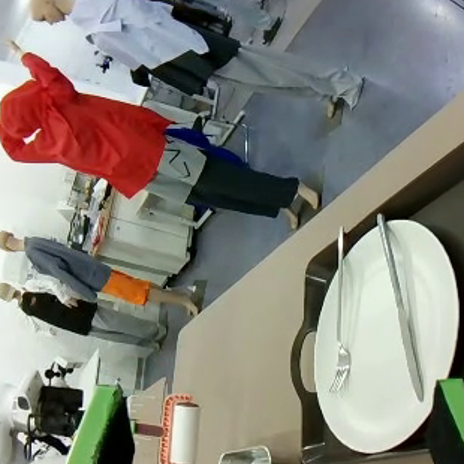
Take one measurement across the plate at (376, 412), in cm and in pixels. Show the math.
Actual size ≈ 25.5 cm
Edges: (357, 451), (415, 221)
Size in the image = √((415 - 357)² + (451 - 221)²) = 237 px
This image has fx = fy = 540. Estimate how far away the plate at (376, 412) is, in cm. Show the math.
Depth = focal length · actual size / size in the image = 540 · 25.5 / 237 = 58.1 cm
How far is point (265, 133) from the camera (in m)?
3.637
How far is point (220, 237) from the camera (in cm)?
441.9
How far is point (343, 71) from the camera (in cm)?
256.1
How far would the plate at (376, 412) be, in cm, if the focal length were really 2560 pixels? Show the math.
Depth = focal length · actual size / size in the image = 2560 · 25.5 / 237 = 275.4 cm
